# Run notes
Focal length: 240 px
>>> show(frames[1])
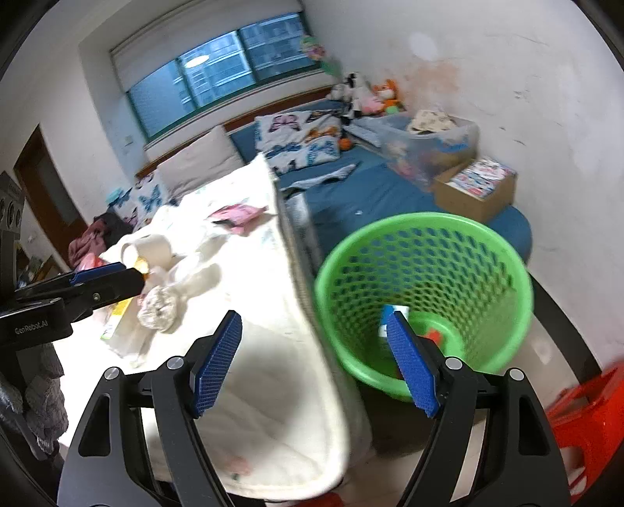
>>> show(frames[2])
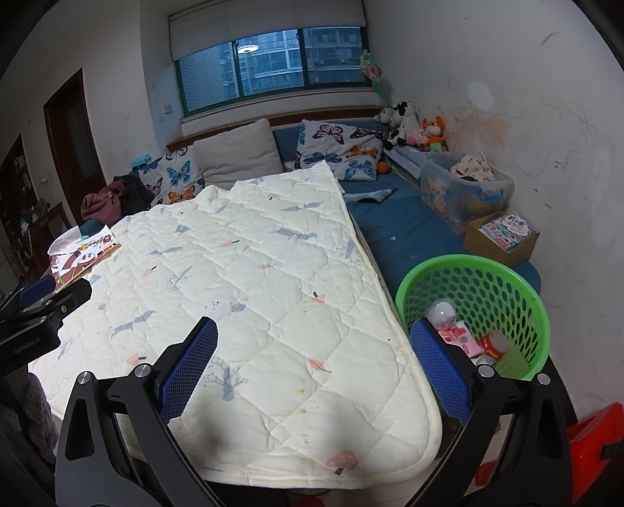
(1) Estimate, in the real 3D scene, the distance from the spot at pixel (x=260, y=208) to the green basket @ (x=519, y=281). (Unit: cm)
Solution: 56cm
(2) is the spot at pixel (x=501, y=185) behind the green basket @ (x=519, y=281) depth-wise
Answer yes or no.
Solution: Yes
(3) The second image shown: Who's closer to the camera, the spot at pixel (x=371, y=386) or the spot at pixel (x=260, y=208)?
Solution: The spot at pixel (x=371, y=386)
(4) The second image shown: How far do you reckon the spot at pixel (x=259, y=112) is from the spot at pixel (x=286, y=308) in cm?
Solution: 230cm
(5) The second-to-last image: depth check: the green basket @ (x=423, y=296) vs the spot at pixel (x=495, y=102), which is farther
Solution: The spot at pixel (x=495, y=102)
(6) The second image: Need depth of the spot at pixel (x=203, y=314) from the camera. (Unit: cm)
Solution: 30cm
